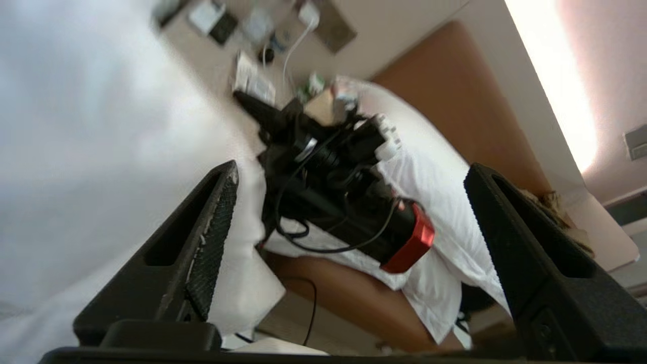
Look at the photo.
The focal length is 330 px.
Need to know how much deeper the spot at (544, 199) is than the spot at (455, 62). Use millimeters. 399
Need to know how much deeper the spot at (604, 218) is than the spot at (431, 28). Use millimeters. 521
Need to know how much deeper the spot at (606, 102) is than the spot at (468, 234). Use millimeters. 442
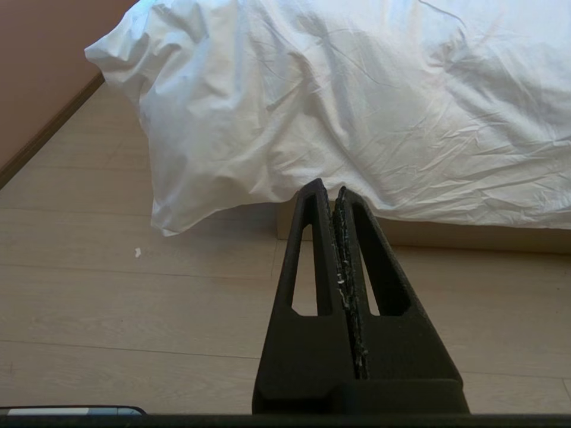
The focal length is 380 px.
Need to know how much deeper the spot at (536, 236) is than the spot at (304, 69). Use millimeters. 288
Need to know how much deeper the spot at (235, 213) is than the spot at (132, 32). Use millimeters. 446
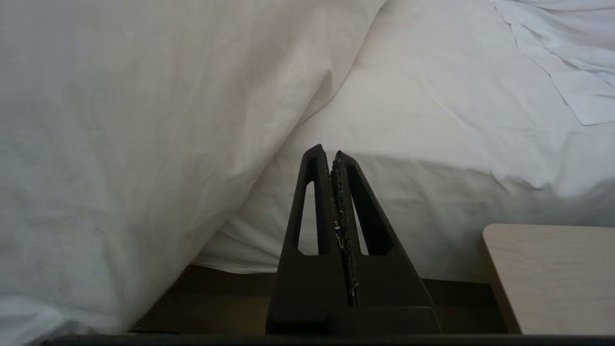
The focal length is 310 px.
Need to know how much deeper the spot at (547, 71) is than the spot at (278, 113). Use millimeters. 96
